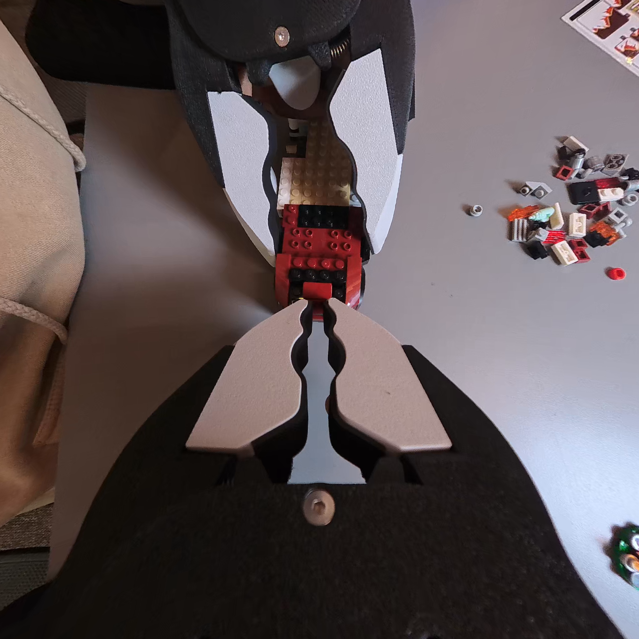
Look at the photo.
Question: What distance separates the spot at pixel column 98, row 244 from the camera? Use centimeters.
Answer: The spot at pixel column 98, row 244 sits about 20.0 centimeters away.

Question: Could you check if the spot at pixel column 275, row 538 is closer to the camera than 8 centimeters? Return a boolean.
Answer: true

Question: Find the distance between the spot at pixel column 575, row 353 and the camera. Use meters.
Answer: I'd estimate 0.173 meters.

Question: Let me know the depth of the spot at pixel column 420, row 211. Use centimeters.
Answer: Its depth is about 19.6 centimeters.

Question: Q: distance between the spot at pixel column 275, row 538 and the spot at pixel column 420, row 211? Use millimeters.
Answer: Best guess: 207 millimeters.

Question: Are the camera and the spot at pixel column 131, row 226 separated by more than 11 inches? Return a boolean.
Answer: false

